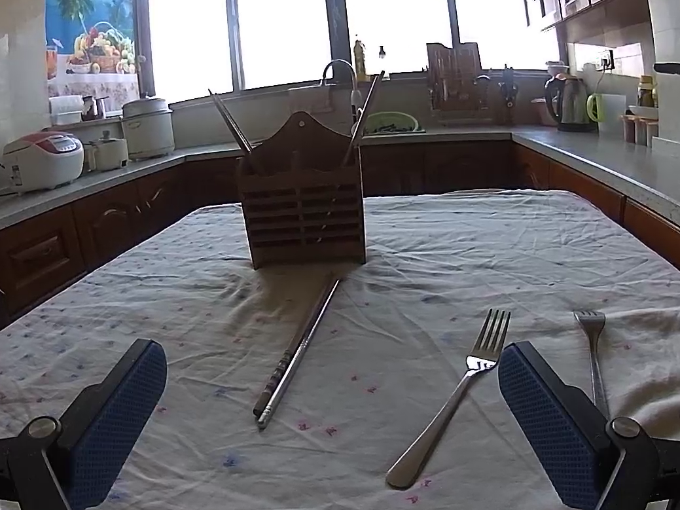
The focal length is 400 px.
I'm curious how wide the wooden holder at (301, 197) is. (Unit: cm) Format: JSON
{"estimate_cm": 14.4}
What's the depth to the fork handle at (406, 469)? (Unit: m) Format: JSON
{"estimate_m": 0.187}
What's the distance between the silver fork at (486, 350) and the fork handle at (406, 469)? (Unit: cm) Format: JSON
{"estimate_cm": 12.7}
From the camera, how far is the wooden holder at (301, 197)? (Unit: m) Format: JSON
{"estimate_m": 0.466}
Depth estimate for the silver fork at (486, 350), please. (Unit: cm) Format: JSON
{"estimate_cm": 28.0}
